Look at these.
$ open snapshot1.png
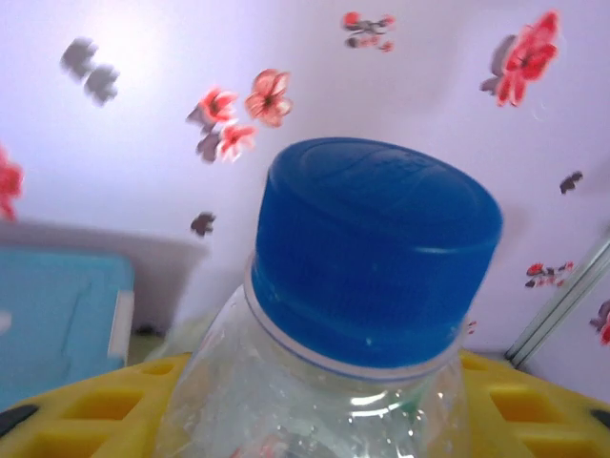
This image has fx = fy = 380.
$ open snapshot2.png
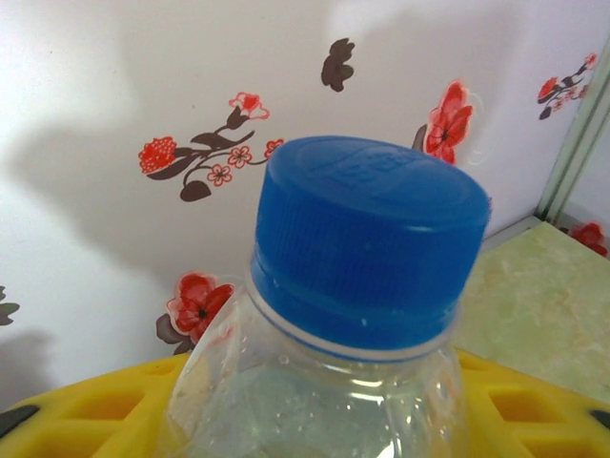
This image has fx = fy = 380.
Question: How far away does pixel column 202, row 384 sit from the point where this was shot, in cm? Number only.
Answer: 7.6

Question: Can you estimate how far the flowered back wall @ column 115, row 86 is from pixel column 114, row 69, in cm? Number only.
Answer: 1.0

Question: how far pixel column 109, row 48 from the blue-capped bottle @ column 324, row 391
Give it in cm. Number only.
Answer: 24.8

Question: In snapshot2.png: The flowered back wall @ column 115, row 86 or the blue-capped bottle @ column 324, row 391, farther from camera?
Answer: flowered back wall

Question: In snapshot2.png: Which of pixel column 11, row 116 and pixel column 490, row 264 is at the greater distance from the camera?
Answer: pixel column 490, row 264

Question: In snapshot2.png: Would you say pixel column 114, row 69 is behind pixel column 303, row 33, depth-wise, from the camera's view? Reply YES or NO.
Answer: NO

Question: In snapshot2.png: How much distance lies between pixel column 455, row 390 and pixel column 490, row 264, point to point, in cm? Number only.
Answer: 55.3

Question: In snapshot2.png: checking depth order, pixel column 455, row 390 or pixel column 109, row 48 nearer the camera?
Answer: pixel column 455, row 390

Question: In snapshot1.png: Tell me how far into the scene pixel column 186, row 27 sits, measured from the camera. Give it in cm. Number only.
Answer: 41.2

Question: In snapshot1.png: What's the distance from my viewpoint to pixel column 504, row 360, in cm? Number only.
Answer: 85.2

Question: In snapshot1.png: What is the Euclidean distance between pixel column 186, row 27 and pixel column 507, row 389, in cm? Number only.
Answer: 45.9

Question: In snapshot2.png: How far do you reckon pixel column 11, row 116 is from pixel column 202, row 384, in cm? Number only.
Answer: 23.9

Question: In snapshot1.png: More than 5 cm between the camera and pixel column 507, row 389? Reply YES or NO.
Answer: YES

